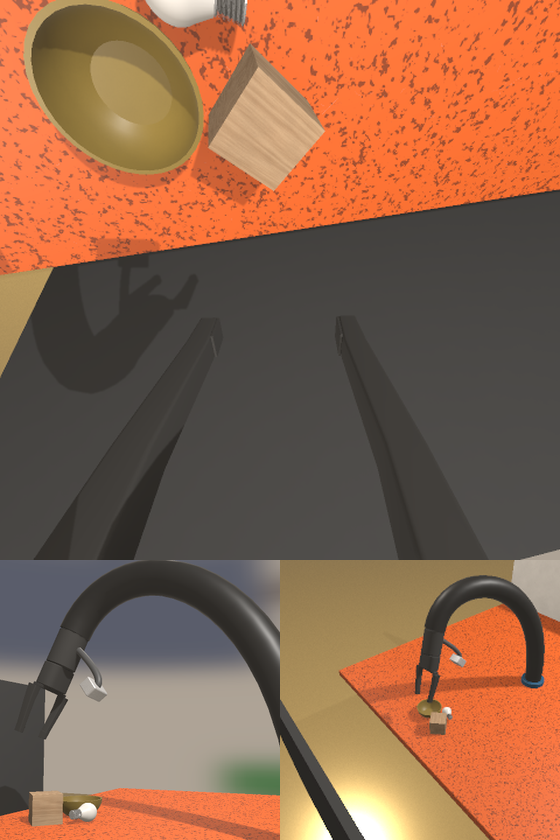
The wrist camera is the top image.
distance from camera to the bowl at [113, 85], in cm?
Approximately 18.9 centimeters

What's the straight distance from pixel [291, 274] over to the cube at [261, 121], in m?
Approximately 0.521 meters

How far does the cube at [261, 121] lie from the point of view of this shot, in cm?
Approximately 17.1 centimeters

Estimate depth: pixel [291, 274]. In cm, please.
Approximately 68.3 centimeters

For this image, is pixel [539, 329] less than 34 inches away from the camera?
Yes

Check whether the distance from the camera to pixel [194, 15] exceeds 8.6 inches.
No

